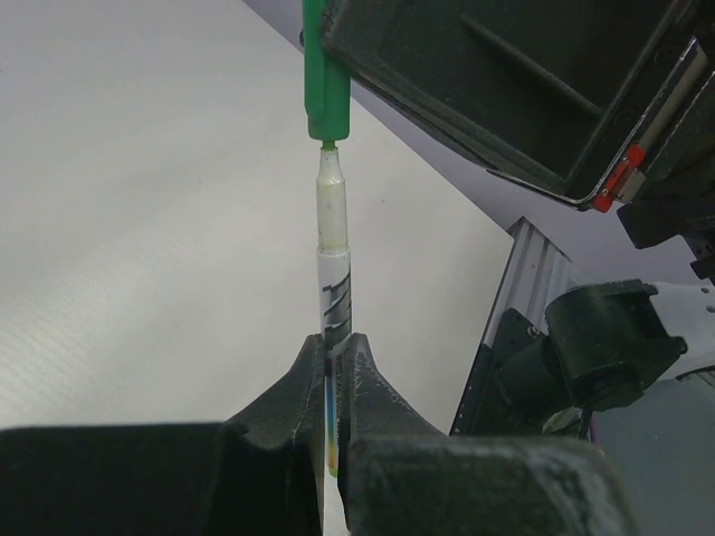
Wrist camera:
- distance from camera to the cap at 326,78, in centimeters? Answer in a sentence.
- The cap at 326,78 lies at roughly 10.3 centimeters from the camera.
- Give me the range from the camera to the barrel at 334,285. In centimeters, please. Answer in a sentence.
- From where the picture was taken, the barrel at 334,285 is about 12.9 centimeters away.
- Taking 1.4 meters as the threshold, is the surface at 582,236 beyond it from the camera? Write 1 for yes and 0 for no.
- 0
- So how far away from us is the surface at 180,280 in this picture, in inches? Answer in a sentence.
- The camera is separated from the surface at 180,280 by 12.3 inches.
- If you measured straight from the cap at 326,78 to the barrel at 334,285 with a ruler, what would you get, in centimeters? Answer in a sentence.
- The actual distance between the cap at 326,78 and the barrel at 334,285 is close to 5.6 centimeters.
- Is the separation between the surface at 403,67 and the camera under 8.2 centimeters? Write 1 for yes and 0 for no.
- 0
